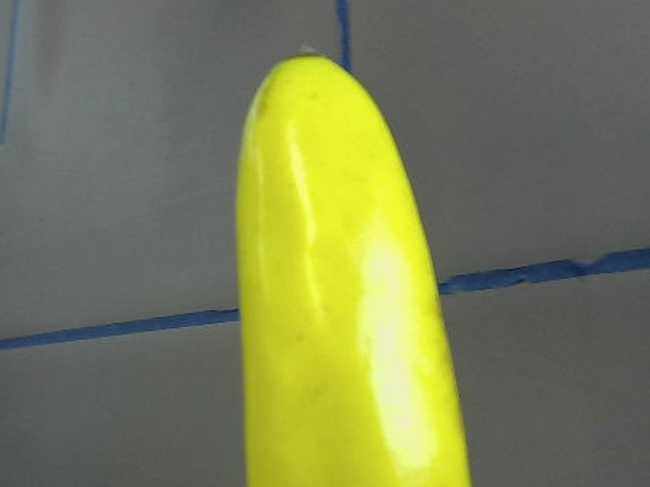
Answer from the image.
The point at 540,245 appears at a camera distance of 35 cm.
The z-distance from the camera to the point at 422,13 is 42 cm.
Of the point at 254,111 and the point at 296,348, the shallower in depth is the point at 296,348.
